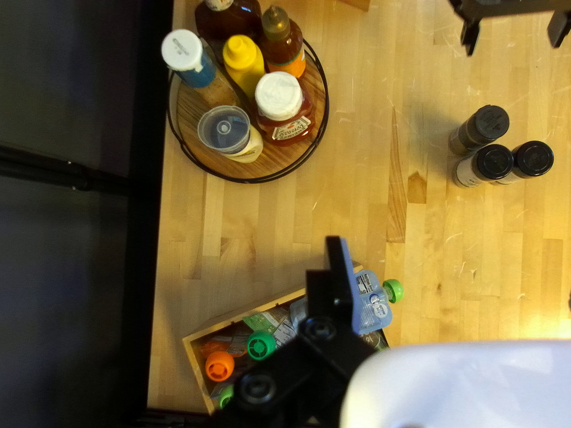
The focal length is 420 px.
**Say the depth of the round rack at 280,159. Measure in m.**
Maybe 0.624 m.

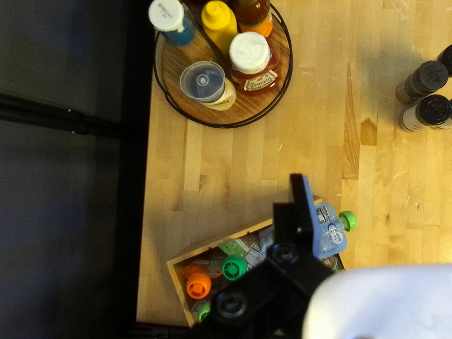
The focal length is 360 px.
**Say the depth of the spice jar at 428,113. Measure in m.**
Maybe 0.517 m.

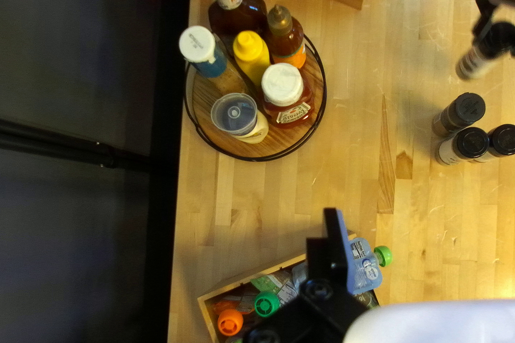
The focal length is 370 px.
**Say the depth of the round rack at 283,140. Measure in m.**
Maybe 0.624 m.

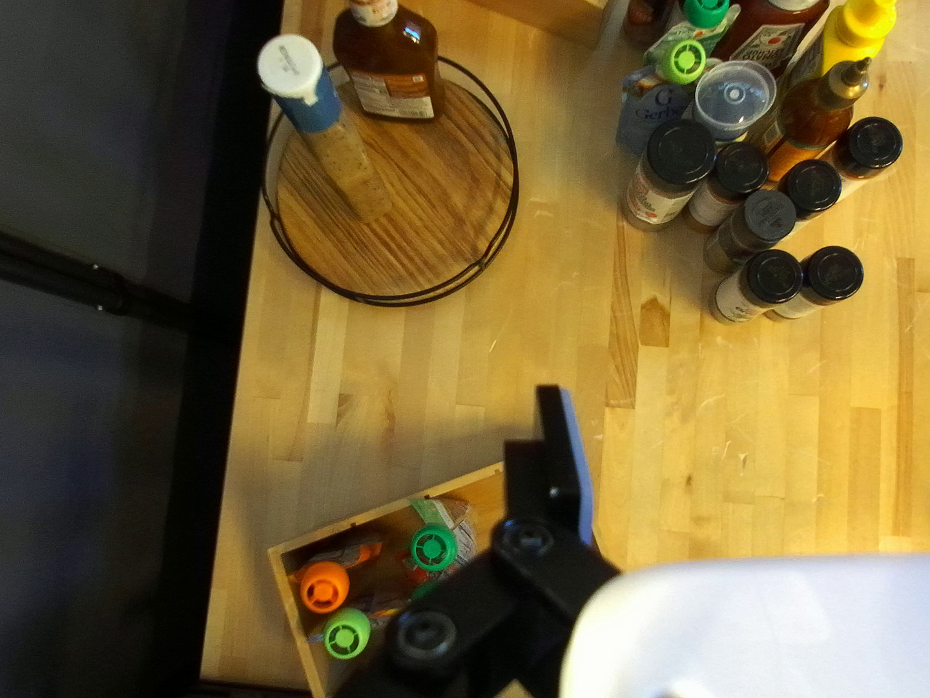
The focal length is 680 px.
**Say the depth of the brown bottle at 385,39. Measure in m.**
Maybe 0.519 m.

